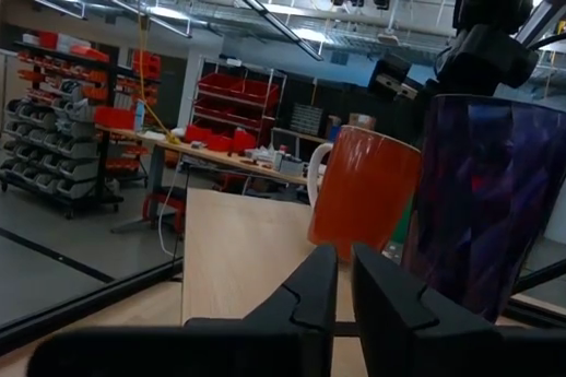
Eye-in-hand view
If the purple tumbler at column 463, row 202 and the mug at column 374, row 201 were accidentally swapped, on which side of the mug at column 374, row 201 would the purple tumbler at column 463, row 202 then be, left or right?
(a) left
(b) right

a

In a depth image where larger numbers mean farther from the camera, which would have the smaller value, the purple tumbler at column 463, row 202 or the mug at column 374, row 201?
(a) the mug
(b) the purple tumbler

b

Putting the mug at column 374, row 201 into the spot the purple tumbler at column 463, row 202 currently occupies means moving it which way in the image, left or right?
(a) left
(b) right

b

